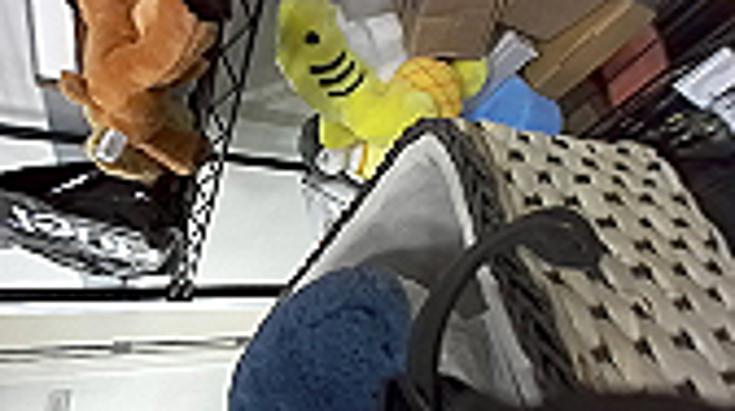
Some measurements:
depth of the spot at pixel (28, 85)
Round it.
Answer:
68 centimeters.
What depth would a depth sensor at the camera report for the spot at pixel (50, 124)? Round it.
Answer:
76 centimeters.
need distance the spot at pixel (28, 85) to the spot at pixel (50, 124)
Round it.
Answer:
9 centimeters.
